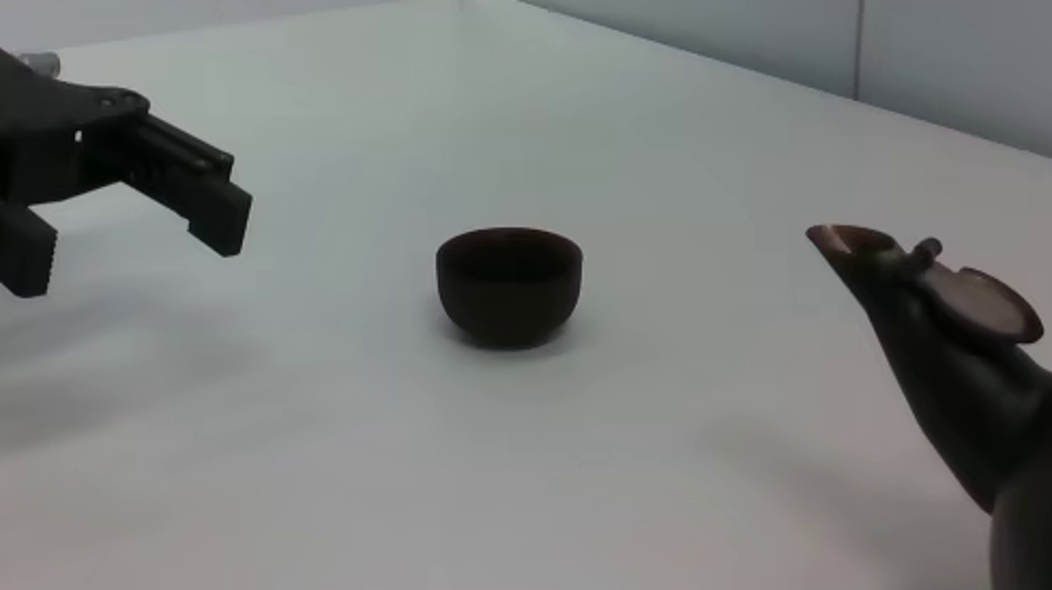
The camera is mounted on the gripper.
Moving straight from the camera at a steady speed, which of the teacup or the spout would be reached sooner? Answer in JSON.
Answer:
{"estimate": "the spout"}
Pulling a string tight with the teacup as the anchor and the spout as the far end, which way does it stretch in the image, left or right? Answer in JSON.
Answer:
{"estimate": "right"}
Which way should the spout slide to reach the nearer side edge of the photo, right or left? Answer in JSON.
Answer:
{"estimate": "right"}
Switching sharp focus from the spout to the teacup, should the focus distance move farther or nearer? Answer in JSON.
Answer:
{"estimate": "farther"}
